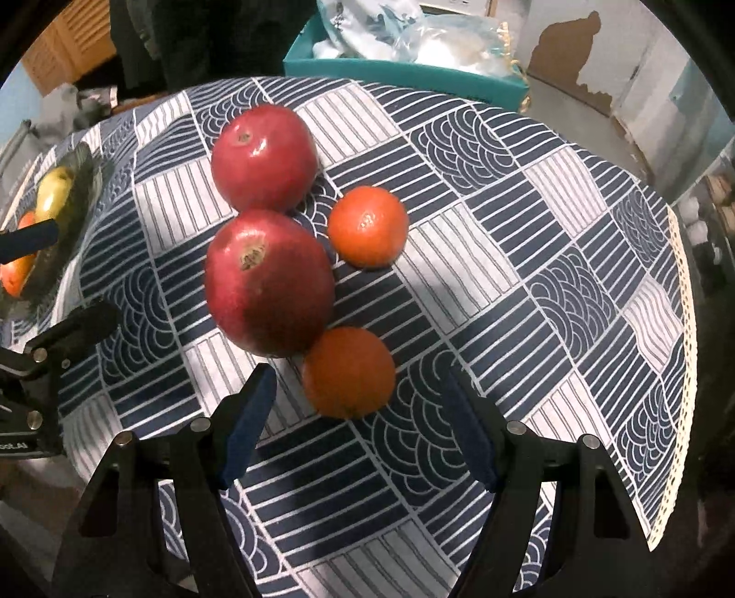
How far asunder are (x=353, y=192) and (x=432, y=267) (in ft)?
0.226

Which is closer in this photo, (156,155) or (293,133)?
(293,133)

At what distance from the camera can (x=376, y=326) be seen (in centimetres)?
16.5

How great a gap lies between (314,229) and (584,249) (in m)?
0.216

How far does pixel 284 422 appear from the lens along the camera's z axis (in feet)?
0.465

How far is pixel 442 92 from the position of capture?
0.999 feet

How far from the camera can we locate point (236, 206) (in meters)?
0.161

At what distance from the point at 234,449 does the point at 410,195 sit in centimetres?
18.6

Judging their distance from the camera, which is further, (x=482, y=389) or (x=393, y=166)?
(x=393, y=166)

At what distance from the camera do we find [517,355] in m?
0.155

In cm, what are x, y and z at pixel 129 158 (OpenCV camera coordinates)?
(-23.5, -14.4, 19.8)

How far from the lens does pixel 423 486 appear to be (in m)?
0.122

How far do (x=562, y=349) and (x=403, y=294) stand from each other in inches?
4.72

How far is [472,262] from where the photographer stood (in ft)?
0.579

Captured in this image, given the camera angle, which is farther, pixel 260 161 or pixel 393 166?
pixel 393 166

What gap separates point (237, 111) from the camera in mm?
211

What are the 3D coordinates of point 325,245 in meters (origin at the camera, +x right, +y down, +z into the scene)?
(-0.019, -0.034, 0.181)

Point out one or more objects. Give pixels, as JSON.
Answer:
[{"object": "dark leaf-shaped dish", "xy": [83, 180]}]
